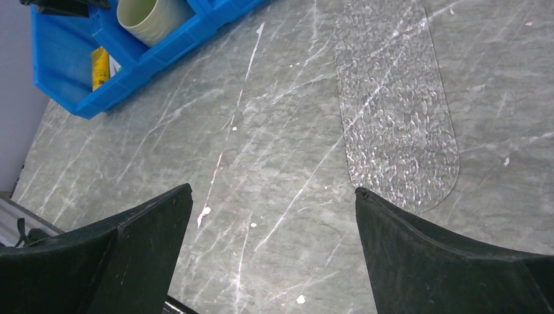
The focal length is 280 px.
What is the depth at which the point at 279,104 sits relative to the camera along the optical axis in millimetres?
399

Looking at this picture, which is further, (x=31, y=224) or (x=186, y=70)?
(x=31, y=224)

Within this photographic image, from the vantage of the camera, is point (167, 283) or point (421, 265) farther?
point (167, 283)

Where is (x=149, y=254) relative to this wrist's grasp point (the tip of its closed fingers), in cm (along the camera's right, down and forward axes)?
(-4.3, 1.7, -4.6)

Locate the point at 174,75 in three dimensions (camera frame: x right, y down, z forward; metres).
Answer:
(-0.189, -0.141, 0.497)

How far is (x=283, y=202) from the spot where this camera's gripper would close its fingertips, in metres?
0.219

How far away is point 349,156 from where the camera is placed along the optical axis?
1.131 ft

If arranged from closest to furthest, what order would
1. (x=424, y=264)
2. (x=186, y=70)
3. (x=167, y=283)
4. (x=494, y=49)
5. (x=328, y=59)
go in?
(x=424, y=264) < (x=167, y=283) < (x=494, y=49) < (x=328, y=59) < (x=186, y=70)

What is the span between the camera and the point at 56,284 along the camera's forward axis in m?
0.061

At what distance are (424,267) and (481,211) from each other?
0.862ft

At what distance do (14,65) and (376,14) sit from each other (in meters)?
0.757

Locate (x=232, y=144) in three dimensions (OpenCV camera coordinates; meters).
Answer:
(-0.073, -0.016, 0.416)

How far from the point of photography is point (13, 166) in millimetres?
653

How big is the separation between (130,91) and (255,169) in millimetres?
292

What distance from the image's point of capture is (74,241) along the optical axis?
0.247 feet

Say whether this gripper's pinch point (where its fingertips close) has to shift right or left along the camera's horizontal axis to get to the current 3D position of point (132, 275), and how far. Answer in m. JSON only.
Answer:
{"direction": "left", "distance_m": 0.043}

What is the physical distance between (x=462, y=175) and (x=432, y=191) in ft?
0.109

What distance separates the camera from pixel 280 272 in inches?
13.61

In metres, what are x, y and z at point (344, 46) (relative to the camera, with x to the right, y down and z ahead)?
(0.084, -0.147, 0.380)

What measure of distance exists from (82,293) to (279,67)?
1.256 feet

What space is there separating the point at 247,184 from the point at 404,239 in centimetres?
31.7

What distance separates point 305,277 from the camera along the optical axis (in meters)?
0.333

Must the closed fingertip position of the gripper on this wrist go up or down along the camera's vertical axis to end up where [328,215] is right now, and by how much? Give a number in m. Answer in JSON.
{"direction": "down", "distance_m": 0.053}

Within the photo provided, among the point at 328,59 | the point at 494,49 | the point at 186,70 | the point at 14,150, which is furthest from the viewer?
the point at 14,150

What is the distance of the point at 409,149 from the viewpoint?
0.320 m

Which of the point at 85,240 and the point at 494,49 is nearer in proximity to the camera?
the point at 85,240

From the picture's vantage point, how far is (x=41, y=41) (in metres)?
0.497
